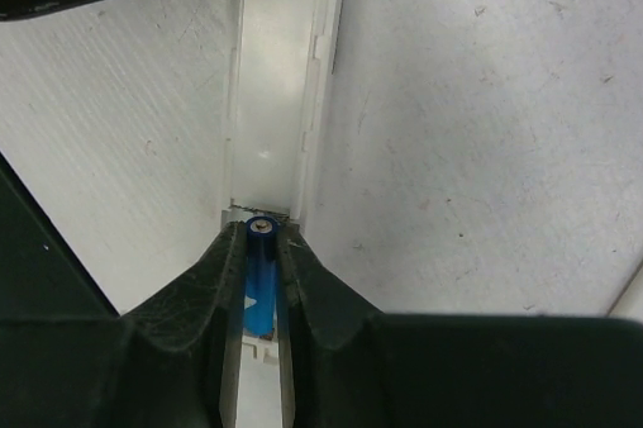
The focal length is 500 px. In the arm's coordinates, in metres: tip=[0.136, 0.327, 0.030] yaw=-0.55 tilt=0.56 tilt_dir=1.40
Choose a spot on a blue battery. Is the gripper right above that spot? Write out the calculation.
Blue battery: pixel (262, 227)
Where the gripper would land: (259, 237)
Error right in the picture ≈ 0.001 m
Error up in the picture ≈ 0.006 m
Picture right, in the arm's axes = (cos(yaw), sin(yaw)) = (cos(-0.55), sin(-0.55)) = (0.853, -0.523)
Picture up, in the arm's axes = (-sin(yaw), cos(yaw)) = (0.523, 0.853)
Move = error right × picture right + error up × picture up = 0.001 × (0.853, -0.523) + 0.006 × (0.523, 0.853) = (0.004, 0.005) m
Target = tip + move = (0.136, 0.327) + (0.004, 0.005) = (0.140, 0.332) m
Distance to move = √(0.004² + 0.005²) = 0.006 m
Lined up (within 0.02 m)? 0.006 < 0.02, so yes
